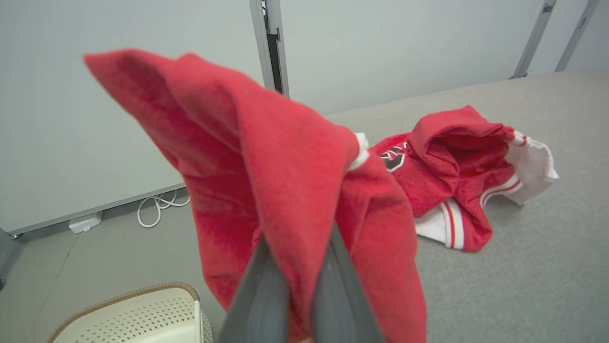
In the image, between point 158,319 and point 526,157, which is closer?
point 526,157

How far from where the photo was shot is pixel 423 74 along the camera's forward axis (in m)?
0.871

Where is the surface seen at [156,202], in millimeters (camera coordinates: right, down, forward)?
(-548, 120, 857)

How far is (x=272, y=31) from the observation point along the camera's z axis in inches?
24.85

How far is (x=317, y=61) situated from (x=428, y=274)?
0.664 meters

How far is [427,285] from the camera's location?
22.5 cm

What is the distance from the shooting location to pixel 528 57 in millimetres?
972

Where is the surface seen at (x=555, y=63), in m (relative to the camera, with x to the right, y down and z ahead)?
(1.051, -0.442, 0.893)

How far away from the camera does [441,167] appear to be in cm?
23.0

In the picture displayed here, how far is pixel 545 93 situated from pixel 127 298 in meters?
1.006

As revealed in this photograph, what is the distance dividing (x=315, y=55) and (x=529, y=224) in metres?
0.649

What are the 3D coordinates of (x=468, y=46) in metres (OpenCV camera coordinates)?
(0.629, -0.468, 0.854)

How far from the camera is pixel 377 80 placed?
82.4 cm

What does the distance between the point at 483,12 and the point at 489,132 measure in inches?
35.19

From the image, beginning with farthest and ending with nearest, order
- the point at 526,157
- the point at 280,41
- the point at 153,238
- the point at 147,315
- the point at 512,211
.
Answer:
the point at 153,238
the point at 280,41
the point at 147,315
the point at 512,211
the point at 526,157

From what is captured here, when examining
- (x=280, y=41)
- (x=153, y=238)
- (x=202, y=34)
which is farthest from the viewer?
(x=153, y=238)

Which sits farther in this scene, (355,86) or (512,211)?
(355,86)

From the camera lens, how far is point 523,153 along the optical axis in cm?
22.6

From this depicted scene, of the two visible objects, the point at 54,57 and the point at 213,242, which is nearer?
the point at 213,242

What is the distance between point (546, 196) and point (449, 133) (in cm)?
19.3

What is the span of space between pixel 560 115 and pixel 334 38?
56.5 centimetres

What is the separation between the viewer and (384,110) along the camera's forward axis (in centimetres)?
50.9

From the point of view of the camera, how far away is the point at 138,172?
74.2 cm
